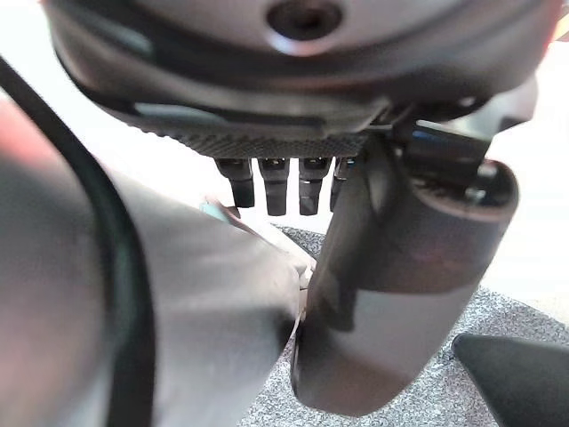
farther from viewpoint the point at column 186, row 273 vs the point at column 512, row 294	point at column 512, row 294
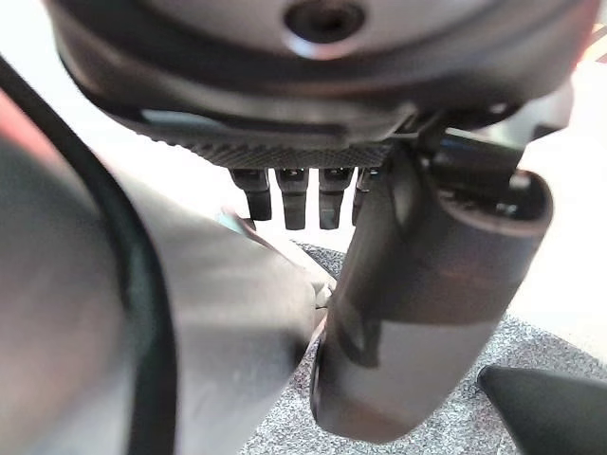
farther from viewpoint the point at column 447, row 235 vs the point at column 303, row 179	point at column 303, row 179
